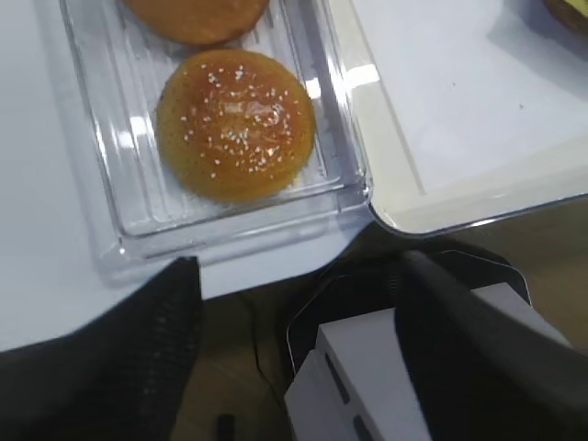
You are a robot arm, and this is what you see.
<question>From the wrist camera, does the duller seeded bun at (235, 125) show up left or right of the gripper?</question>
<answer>left</answer>
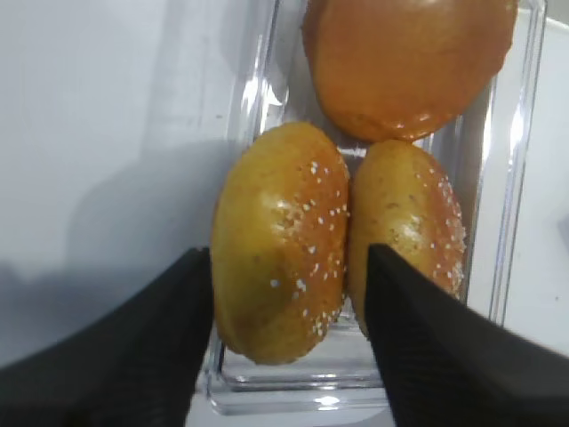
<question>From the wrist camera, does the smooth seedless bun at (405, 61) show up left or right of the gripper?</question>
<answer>right</answer>
